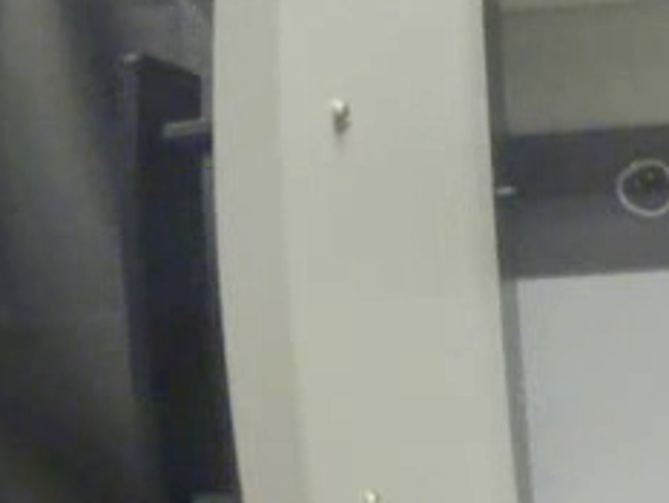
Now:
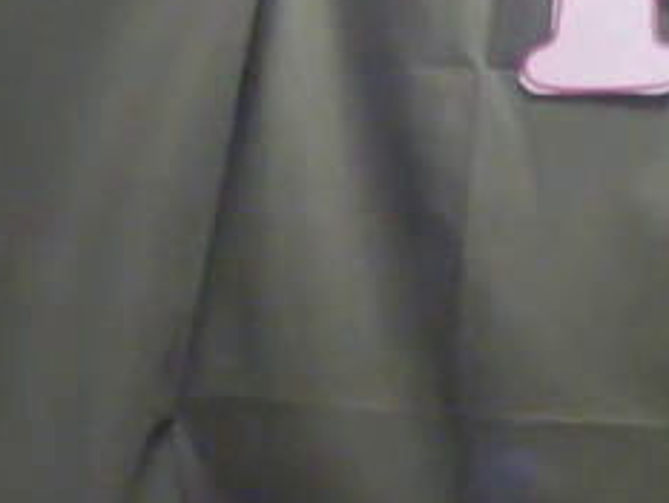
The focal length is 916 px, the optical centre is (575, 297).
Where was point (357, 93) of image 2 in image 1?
[73, 41]
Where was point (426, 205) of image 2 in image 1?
[140, 135]
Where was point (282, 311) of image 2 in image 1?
[27, 248]
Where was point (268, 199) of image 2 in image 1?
[4, 148]
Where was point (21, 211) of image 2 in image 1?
out of view
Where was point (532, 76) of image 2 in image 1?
hidden
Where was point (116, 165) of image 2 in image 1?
out of view
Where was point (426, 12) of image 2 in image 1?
out of view
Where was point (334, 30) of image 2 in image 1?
out of view
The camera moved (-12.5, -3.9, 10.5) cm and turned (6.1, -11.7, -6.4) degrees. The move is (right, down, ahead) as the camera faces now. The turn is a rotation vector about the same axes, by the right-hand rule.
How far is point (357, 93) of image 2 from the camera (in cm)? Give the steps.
Same point in image 1: (73, 41)
Lens distortion: too large to triangulate
Depth: about 105.1 cm
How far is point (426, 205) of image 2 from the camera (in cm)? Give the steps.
Same point in image 1: (140, 135)
Lens distortion: too large to triangulate
Depth: about 103.1 cm
